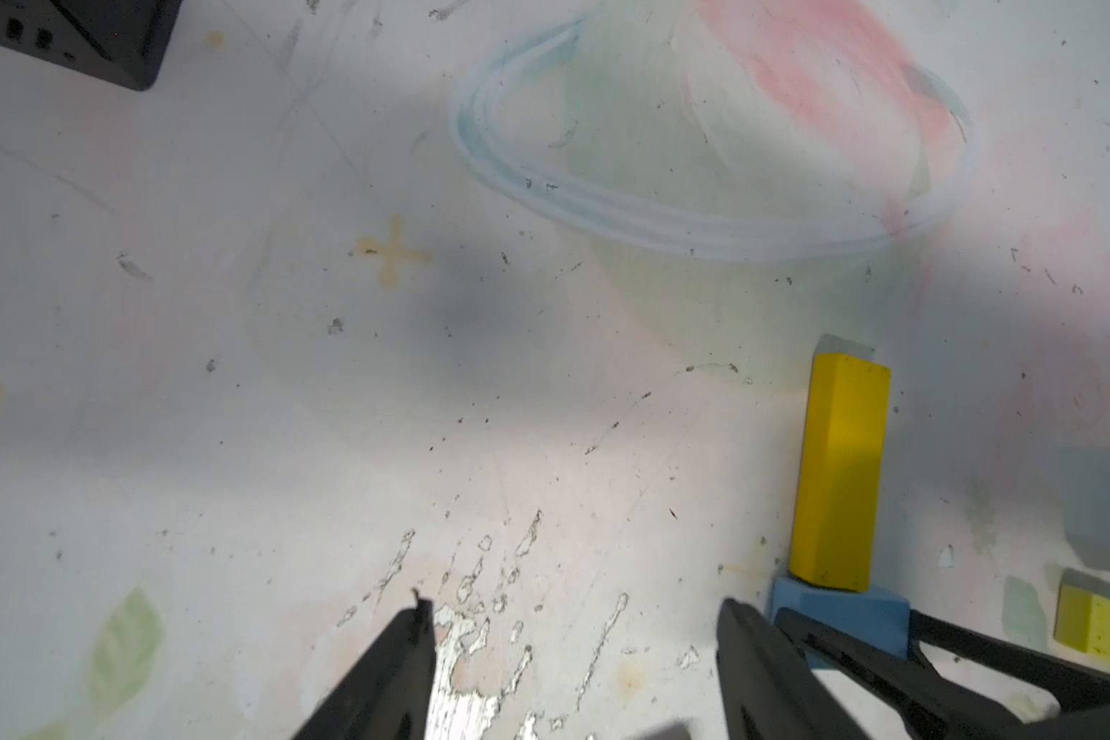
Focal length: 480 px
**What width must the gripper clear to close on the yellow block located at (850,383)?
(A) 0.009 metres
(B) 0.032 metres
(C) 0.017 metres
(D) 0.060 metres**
(B) 0.032 metres

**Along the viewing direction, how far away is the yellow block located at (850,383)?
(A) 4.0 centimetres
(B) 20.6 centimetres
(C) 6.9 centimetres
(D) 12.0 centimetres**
(B) 20.6 centimetres

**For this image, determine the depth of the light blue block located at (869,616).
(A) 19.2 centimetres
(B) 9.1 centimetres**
(A) 19.2 centimetres

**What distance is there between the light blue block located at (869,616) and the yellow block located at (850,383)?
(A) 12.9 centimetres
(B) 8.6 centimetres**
(B) 8.6 centimetres

